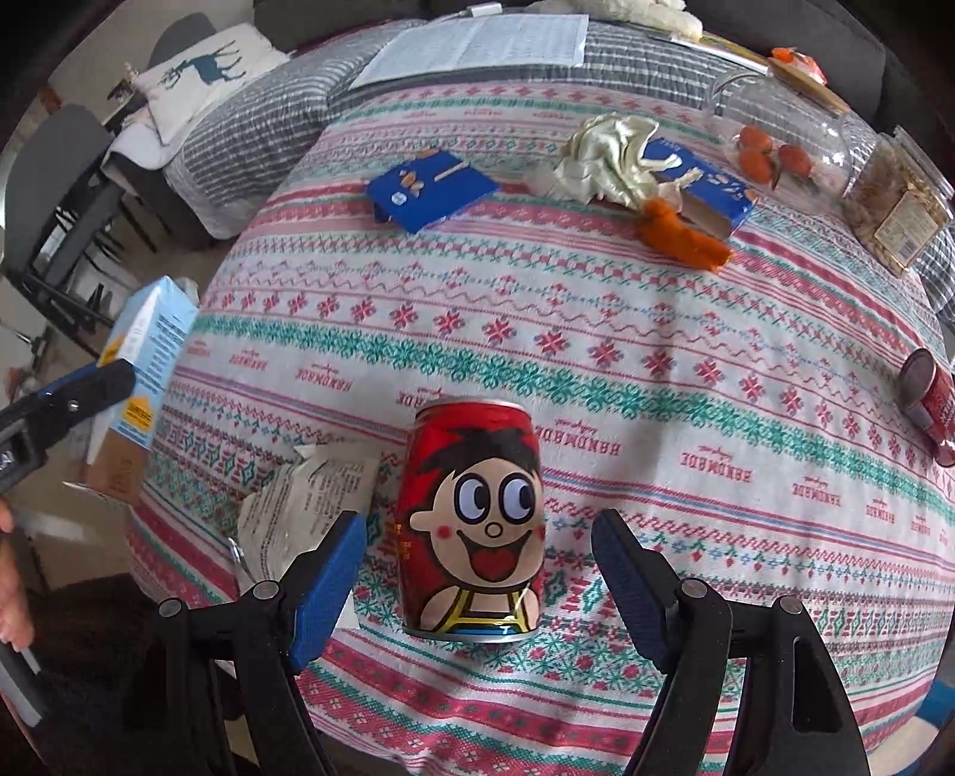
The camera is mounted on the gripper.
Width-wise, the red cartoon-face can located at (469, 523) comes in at 51 millimetres.
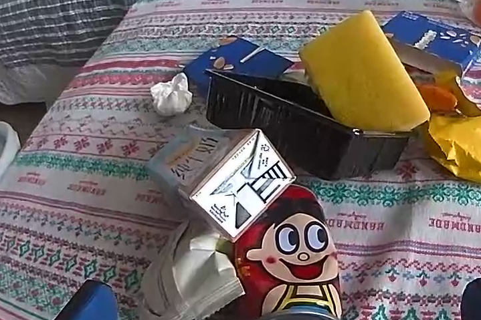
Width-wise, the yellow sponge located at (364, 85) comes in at 58 millimetres.
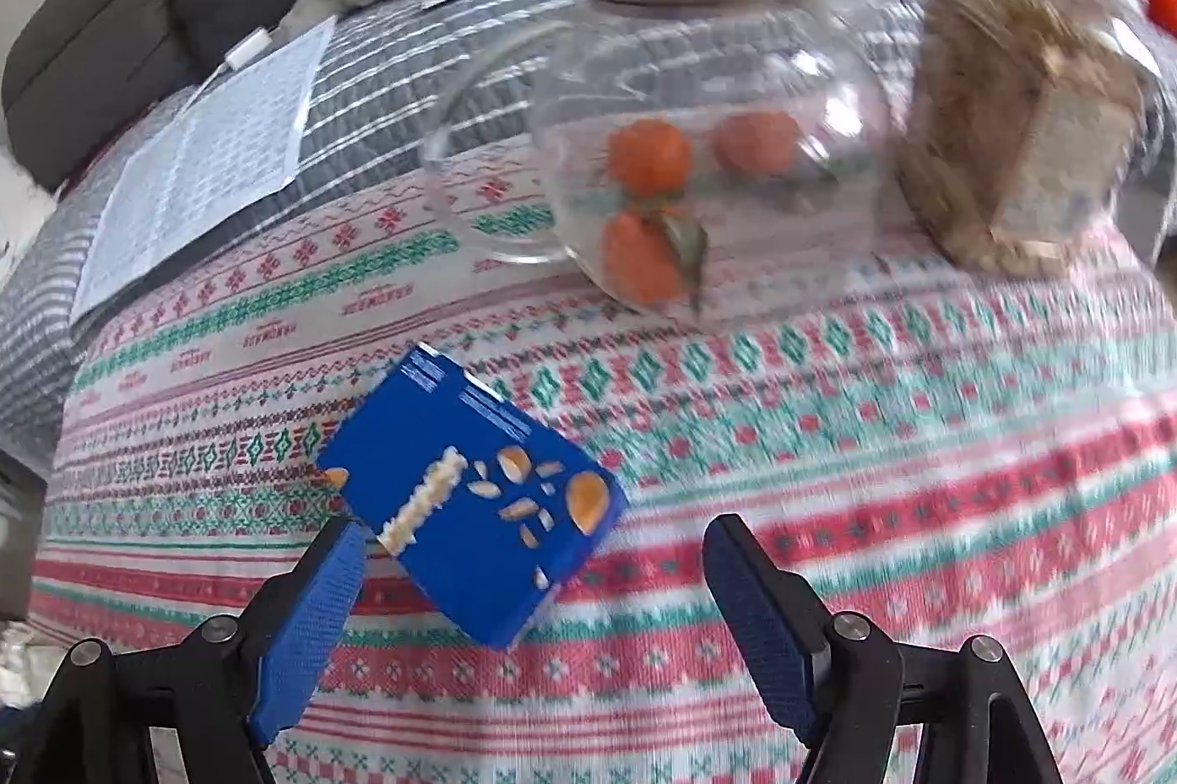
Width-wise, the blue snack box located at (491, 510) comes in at 57 millimetres.
